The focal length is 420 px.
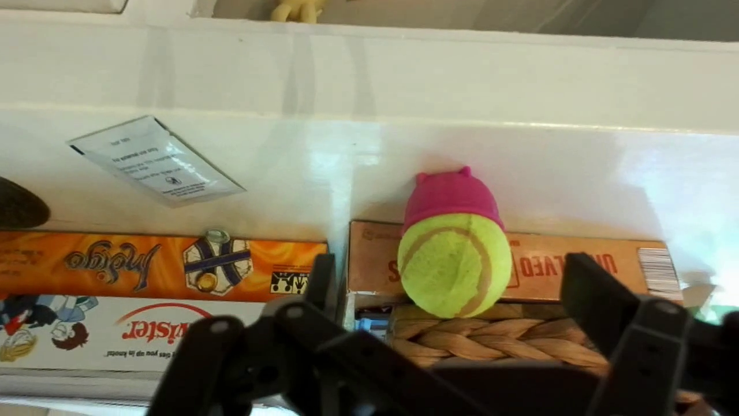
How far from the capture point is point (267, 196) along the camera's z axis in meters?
0.282

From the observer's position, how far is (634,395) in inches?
3.00

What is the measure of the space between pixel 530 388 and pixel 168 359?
0.267 metres

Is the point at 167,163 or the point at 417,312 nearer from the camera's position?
the point at 167,163

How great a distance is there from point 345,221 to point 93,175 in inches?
6.44

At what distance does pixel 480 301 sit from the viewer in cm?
22.5

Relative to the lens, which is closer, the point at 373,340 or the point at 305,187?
the point at 373,340

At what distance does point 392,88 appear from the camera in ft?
0.735

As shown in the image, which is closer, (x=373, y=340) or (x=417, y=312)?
(x=373, y=340)

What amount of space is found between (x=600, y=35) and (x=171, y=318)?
66.1 cm

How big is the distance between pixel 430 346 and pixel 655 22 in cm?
60.0

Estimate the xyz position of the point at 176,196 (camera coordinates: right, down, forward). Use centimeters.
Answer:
(-12.8, -1.0, 27.7)

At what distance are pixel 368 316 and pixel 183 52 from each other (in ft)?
0.685

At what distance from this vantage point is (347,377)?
0.086m

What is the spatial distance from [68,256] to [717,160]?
0.440 metres

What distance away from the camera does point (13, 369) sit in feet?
0.908

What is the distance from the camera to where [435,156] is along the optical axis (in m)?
0.241

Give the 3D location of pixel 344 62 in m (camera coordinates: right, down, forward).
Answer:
(-0.015, -0.081, 0.232)

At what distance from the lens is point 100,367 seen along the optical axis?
0.280 m

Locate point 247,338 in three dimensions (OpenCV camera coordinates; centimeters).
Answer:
(-3.2, 3.3, 10.9)

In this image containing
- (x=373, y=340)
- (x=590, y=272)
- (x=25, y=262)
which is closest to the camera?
(x=373, y=340)

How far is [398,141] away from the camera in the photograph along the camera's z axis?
9.01 inches

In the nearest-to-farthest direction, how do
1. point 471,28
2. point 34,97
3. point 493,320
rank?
1. point 34,97
2. point 493,320
3. point 471,28
